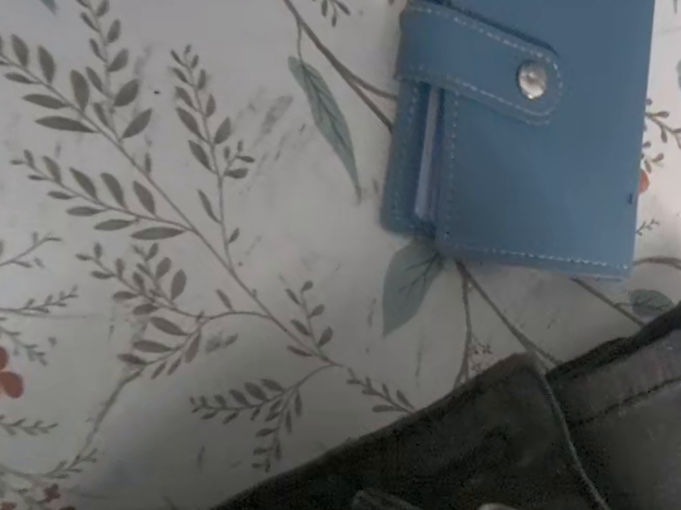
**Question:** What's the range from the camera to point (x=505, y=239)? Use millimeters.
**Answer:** about 215 millimeters

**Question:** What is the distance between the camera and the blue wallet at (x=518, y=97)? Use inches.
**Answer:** about 8.6 inches

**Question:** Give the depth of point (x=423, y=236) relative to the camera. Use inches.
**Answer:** about 8.9 inches

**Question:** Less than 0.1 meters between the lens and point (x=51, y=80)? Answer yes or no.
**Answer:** no

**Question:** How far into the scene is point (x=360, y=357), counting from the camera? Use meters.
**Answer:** about 0.223 meters

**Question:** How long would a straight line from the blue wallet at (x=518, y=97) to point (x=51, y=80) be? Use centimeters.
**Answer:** about 12.4 centimeters

